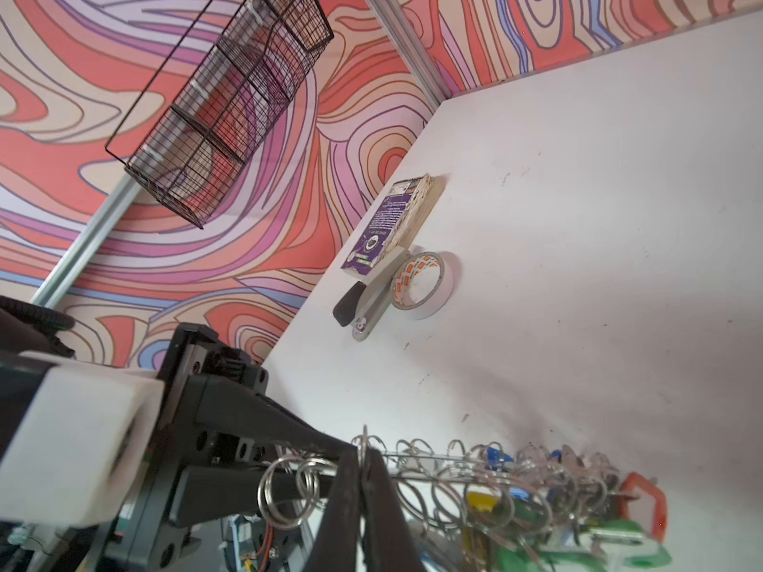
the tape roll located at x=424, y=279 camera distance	44.5 centimeters
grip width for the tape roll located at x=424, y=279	8.5 centimeters
